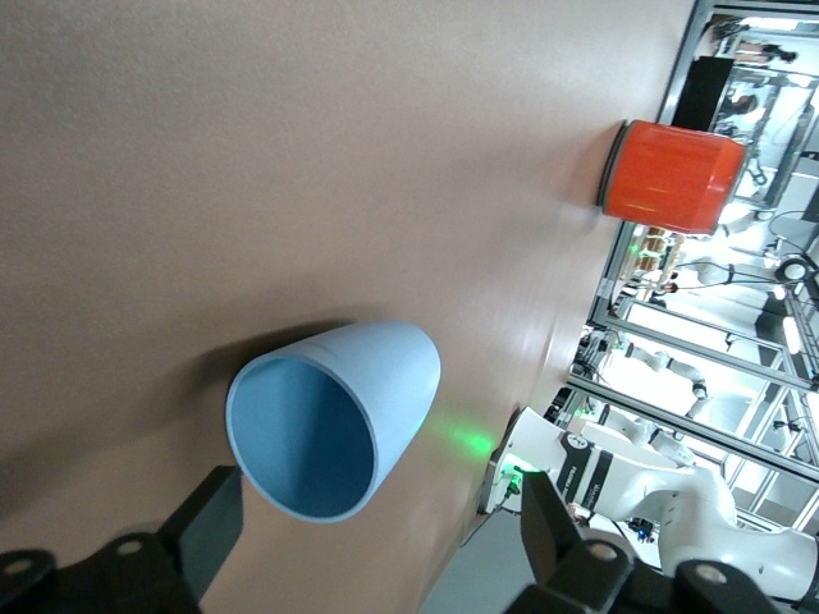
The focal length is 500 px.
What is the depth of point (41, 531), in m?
0.163
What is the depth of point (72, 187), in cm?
13.7
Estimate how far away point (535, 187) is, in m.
0.549
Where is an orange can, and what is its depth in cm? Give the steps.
Pixel: (669, 178)
Endpoints: (660, 225), (682, 128)
Size in pixels = √((682 - 660)² + (225 - 128)²) = 99 px
Physical size ≈ 17.3 cm
Depth = focal length × physical size / size in pixels = 500 × 17.3 / 99 = 87.4 cm
